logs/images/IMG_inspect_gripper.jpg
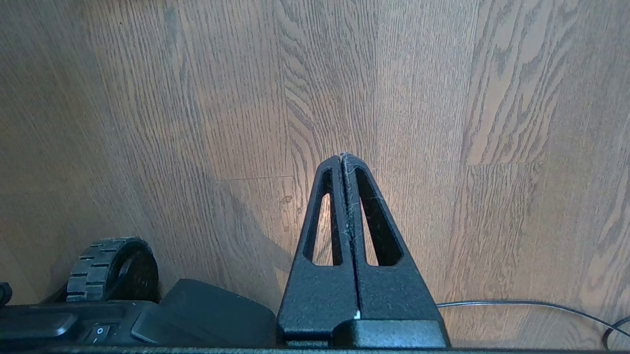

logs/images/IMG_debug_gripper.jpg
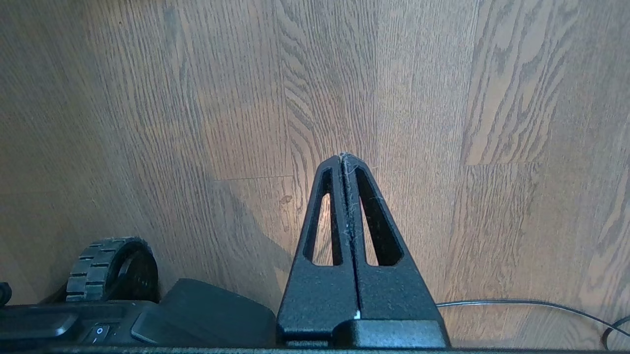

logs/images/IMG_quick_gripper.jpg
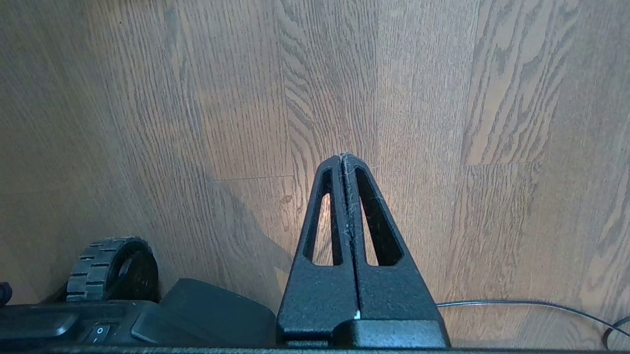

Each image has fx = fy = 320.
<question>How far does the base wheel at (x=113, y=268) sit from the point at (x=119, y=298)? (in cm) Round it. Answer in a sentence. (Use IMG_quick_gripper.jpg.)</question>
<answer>A string stretched from the point at (x=119, y=298) to the base wheel at (x=113, y=268) would measure 4 centimetres.</answer>
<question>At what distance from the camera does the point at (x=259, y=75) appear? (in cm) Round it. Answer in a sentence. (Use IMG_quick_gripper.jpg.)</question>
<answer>The point at (x=259, y=75) sits 42 centimetres from the camera.</answer>
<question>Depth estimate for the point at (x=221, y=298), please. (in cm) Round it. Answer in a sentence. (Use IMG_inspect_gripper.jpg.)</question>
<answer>The depth at the point at (x=221, y=298) is 51 centimetres.</answer>
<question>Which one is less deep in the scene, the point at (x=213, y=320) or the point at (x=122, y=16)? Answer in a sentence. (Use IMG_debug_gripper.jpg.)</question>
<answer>Looking at the point at (x=213, y=320) and the point at (x=122, y=16), the camera sits closer to the point at (x=122, y=16).</answer>
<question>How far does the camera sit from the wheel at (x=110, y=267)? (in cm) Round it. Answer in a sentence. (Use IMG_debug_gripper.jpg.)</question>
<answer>The depth of the wheel at (x=110, y=267) is 43 centimetres.</answer>
